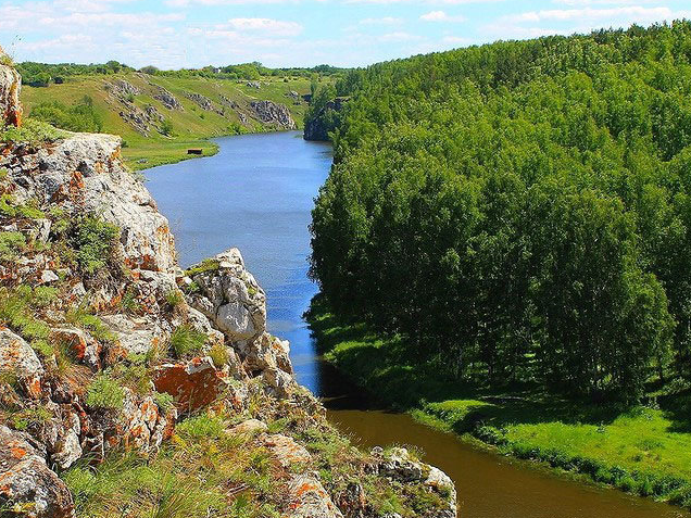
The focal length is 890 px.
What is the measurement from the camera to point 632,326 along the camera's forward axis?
40.6 m

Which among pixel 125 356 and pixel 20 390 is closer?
pixel 20 390

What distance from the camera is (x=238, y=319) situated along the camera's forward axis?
1381 cm

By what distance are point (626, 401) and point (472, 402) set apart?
6706 millimetres

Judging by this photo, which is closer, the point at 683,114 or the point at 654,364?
the point at 654,364

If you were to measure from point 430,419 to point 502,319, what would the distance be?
7594 mm

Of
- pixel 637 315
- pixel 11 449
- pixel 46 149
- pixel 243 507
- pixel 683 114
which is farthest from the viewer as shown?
pixel 683 114

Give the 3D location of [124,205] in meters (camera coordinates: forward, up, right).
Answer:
(12.14, 0.74, -3.04)

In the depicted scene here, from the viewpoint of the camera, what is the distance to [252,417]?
40.9 ft

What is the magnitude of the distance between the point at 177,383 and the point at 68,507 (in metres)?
3.49

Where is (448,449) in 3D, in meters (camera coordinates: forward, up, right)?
(37.66, -7.94, 4.26)

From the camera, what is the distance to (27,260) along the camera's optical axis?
1059 cm

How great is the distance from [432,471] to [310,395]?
242 cm

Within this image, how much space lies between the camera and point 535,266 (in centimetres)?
4430

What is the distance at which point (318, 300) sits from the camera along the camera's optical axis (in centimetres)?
5632

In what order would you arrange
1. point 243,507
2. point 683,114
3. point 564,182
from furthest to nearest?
point 683,114 → point 564,182 → point 243,507

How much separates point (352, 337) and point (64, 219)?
134ft

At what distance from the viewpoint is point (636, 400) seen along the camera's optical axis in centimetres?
4109

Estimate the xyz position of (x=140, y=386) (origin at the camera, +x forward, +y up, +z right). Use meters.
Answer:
(10.32, -1.50, -2.40)

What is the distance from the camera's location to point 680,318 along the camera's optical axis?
45537mm

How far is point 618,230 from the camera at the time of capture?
41726 mm

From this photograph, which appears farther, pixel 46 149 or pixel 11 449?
pixel 46 149

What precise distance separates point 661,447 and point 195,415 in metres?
29.3
